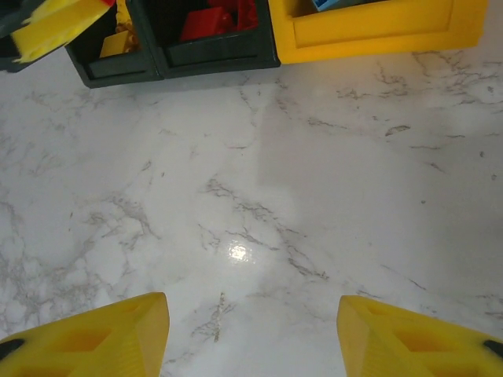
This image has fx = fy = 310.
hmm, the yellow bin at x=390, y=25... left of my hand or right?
Right

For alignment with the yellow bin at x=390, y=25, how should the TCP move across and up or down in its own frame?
Right by 8.0 cm and up by 8.5 cm

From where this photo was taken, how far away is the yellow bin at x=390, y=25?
18.2 cm

